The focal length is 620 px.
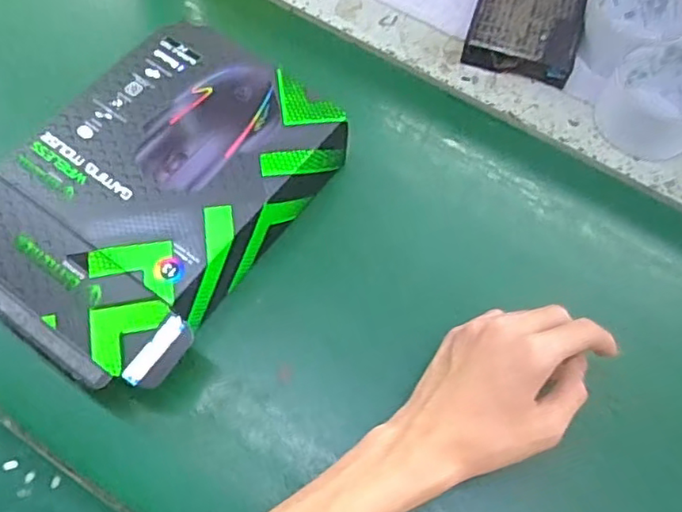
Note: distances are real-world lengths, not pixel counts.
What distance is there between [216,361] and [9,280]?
5.39 inches

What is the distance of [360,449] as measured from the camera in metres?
0.350

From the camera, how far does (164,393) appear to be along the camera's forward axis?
0.403 metres

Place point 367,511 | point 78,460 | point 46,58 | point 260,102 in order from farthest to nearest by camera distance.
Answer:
1. point 46,58
2. point 260,102
3. point 78,460
4. point 367,511

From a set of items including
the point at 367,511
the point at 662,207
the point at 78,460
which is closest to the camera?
the point at 367,511

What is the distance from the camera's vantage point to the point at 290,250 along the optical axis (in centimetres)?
45.4

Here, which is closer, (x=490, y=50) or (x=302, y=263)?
(x=302, y=263)

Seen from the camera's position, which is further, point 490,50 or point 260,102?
point 490,50

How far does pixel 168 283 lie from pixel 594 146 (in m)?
0.345

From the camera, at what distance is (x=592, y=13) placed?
54.5 centimetres

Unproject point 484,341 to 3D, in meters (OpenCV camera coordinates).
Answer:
(0.081, 0.049, 0.350)

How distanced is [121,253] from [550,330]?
0.263 metres

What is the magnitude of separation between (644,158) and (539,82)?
0.345ft

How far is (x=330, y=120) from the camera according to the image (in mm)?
441

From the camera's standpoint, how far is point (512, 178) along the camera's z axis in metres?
0.484

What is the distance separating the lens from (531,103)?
51.9 cm

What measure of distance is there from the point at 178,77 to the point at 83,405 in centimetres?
23.4

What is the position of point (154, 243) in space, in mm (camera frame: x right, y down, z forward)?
(-117, -7, 393)

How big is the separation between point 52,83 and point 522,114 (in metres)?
0.386

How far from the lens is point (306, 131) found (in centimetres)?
43.6

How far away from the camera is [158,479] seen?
1.252ft

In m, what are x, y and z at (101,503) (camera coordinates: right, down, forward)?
(-0.146, 0.151, 0.372)
